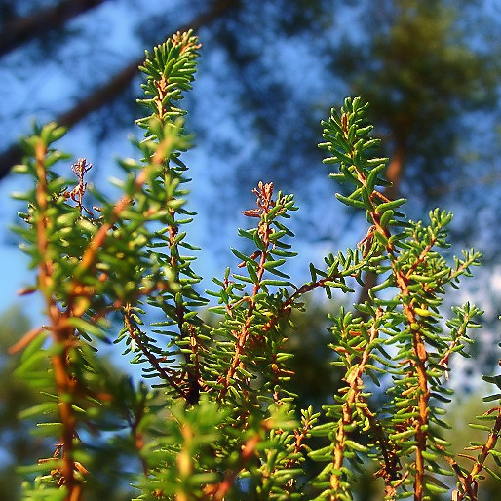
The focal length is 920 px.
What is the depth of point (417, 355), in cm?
19.1
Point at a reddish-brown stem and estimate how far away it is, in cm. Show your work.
Location: (57, 331)
Edges: (37, 144), (75, 498)
Span in the image = √((75 - 37)² + (498 - 144)²) = 356 px
True span ≈ 5.8 cm
Distance = focal length × true span / span in the image = 920 × 5.8 / 356 = 15.0 cm
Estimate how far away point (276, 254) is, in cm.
23.1
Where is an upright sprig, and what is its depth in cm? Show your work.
Location: (393, 323)
Edges: (366, 106), (404, 489)
Span in the image = √((404 - 366)² + (489 - 106)²) = 385 px
True span ≈ 8.4 cm
Distance = focal length × true span / span in the image = 920 × 8.4 / 385 = 20.1 cm
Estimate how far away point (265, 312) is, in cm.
22.8
